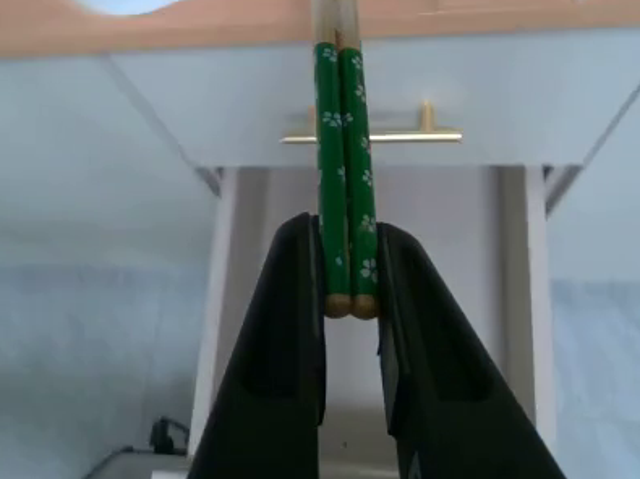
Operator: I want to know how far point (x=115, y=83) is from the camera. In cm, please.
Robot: About 45 cm.
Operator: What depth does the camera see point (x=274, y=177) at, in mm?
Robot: About 717 mm.
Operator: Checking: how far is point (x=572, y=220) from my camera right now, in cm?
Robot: About 69 cm.
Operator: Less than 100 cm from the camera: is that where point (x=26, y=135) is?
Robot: Yes.
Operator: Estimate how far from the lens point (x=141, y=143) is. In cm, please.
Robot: About 55 cm.
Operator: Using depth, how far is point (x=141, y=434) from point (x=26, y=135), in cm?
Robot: About 70 cm.
